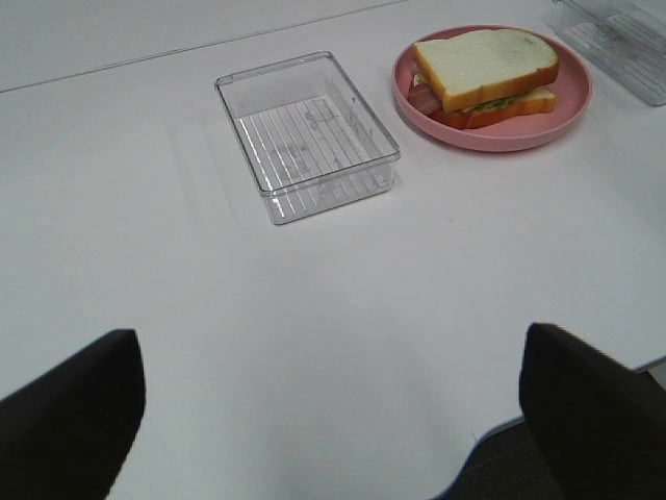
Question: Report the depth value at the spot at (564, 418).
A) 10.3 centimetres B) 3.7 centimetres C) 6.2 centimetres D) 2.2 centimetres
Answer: A

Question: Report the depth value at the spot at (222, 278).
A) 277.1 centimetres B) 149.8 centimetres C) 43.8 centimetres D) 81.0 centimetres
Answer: C

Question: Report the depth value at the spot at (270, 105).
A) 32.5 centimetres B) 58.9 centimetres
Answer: B

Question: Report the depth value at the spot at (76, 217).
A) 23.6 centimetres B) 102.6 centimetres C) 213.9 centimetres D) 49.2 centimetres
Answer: D

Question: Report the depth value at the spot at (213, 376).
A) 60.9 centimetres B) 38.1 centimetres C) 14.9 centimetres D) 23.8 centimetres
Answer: B

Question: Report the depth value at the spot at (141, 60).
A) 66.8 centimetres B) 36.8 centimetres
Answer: A

